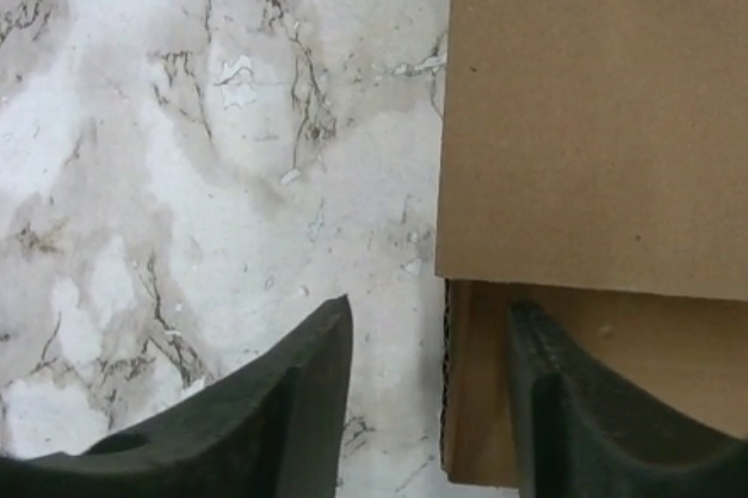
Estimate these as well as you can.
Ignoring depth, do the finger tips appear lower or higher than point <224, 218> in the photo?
Lower.
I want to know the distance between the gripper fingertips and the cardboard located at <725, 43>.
~8.1 cm.
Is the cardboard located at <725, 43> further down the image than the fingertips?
No.
